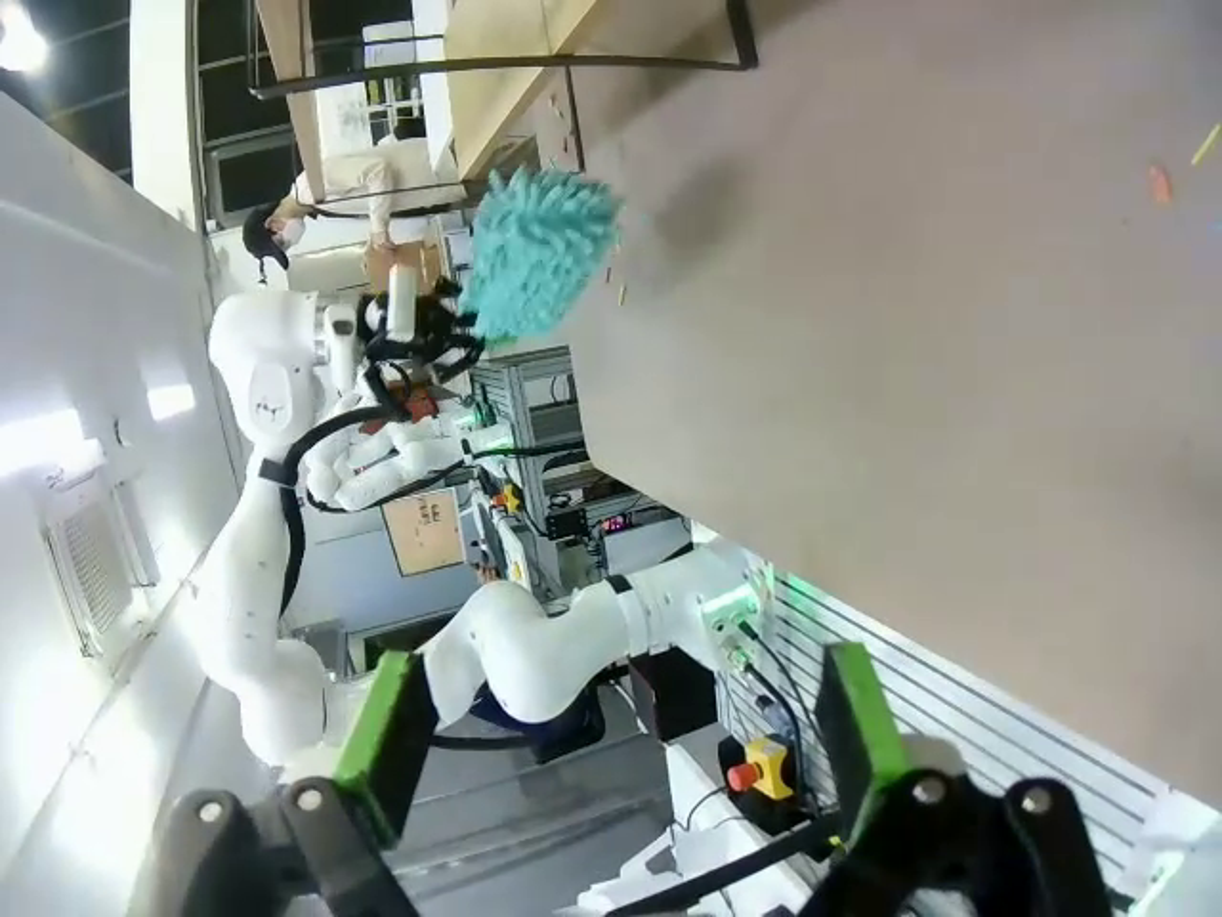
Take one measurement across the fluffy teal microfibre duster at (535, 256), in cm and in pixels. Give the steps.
Actual size ≈ 10.8 cm
Edges: (474, 245), (598, 269)
Apparent size = √((598 - 474)² + (269 - 245)²) = 126 px
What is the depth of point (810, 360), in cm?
49.6
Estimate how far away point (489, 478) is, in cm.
287.2
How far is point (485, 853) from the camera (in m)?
4.254
